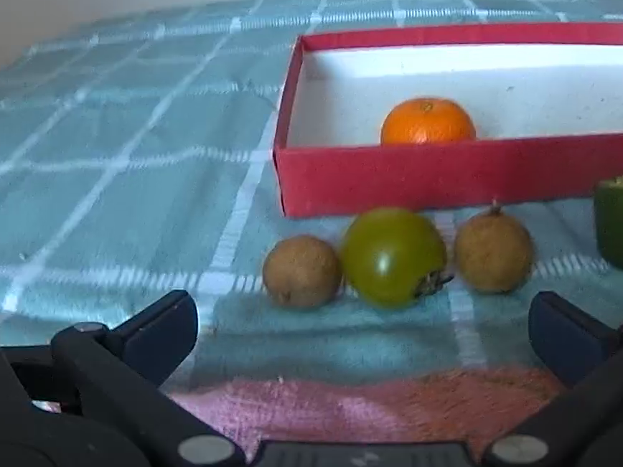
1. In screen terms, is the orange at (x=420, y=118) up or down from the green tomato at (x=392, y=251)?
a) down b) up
b) up
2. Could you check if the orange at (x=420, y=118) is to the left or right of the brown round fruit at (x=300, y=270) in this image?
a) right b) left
a) right
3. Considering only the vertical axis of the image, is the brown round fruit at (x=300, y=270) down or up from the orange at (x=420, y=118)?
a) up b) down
b) down
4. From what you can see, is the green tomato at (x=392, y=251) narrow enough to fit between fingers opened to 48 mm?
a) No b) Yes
b) Yes
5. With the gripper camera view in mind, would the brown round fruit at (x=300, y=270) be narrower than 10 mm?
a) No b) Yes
a) No
